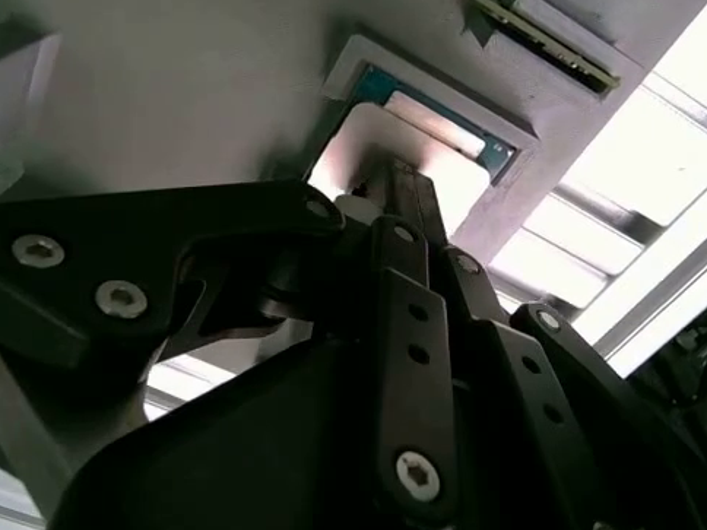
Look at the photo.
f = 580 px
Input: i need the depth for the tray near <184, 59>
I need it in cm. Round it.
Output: Maybe 15 cm.
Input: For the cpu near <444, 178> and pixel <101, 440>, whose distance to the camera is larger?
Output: That would be the cpu near <444, 178>.
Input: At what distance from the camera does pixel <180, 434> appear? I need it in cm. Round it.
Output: It's 7 cm away.
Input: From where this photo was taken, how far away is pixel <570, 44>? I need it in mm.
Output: Somewhere near 125 mm.
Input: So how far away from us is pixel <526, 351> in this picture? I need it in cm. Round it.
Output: It's 10 cm away.
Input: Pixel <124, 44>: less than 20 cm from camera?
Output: Yep.
